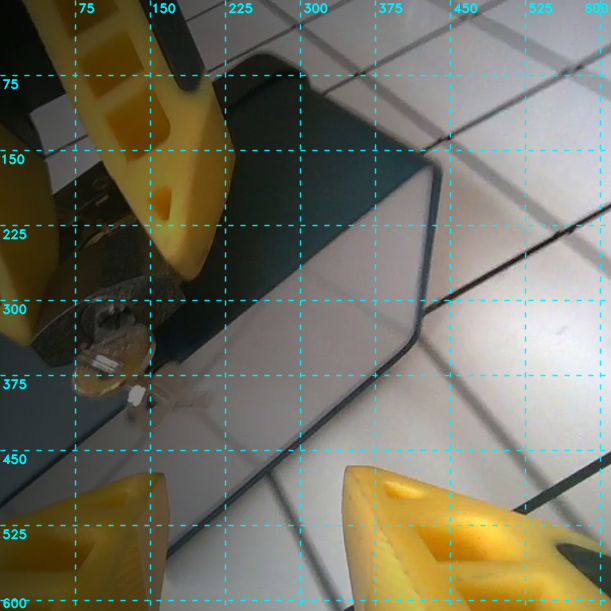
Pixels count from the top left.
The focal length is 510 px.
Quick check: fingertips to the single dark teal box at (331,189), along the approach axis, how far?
approximately 8.0 cm
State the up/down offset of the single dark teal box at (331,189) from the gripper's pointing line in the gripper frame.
up by 3.8 cm
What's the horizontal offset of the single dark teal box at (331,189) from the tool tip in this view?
right by 2.4 cm
